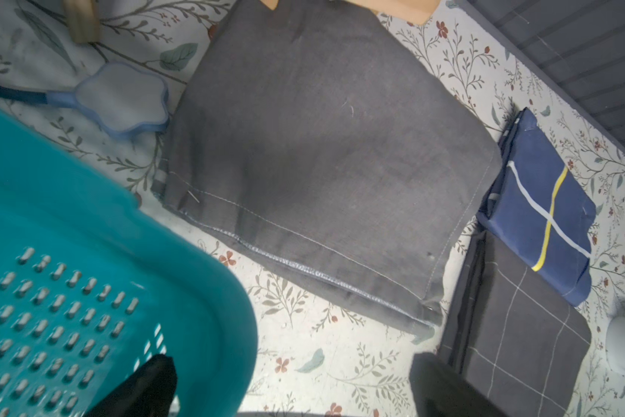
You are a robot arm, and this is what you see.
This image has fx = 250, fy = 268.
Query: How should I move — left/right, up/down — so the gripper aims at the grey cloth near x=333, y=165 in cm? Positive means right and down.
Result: (3.1, -4.2)
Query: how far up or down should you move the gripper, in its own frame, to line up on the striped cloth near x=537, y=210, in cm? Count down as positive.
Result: 3.7
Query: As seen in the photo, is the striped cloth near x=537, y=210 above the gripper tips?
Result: yes
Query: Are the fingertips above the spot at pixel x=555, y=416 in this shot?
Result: yes
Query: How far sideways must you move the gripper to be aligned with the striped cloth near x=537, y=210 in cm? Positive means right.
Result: 30.4
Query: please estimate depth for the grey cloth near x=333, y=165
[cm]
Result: 17.7
